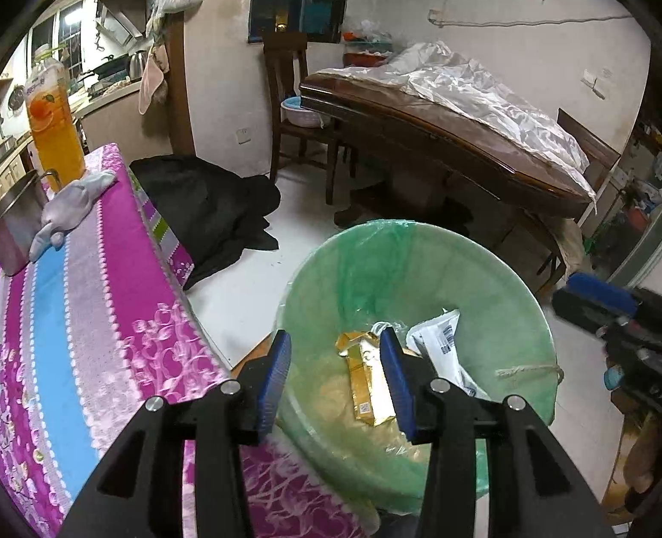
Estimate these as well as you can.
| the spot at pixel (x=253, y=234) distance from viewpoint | 1222 mm. |
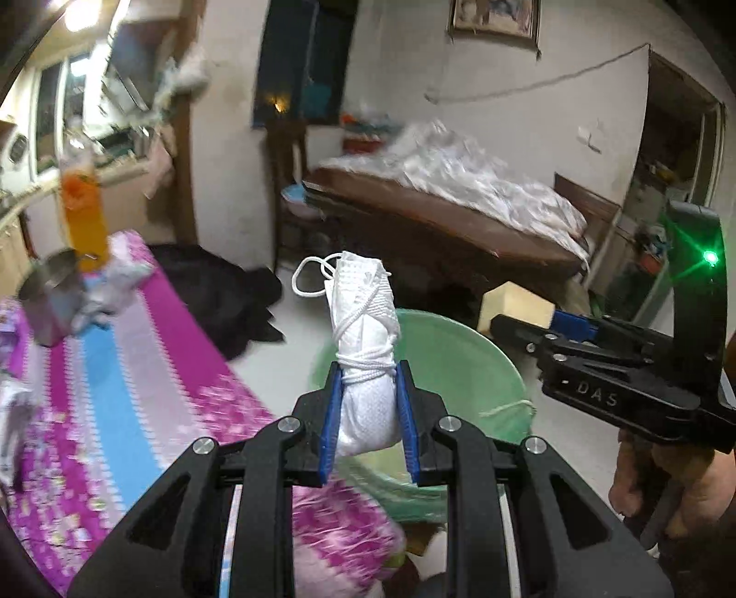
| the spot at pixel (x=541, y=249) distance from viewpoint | 641 mm. |
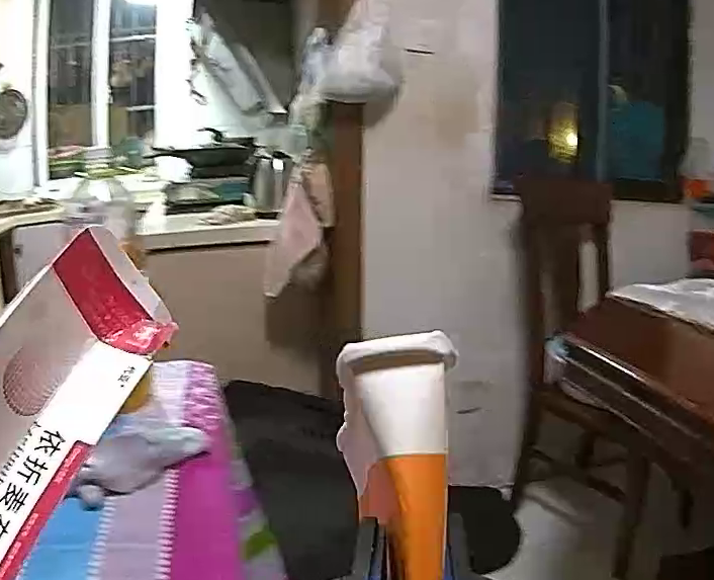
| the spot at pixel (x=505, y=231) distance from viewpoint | 1686 mm. |
